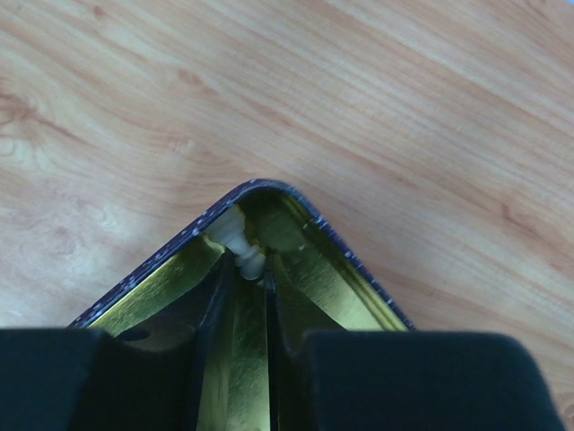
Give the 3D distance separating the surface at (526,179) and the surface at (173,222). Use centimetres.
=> 14.9 centimetres
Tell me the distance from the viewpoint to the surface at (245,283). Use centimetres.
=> 15.1 centimetres
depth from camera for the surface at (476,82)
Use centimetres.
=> 16.3 centimetres
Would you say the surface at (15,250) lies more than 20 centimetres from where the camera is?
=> no
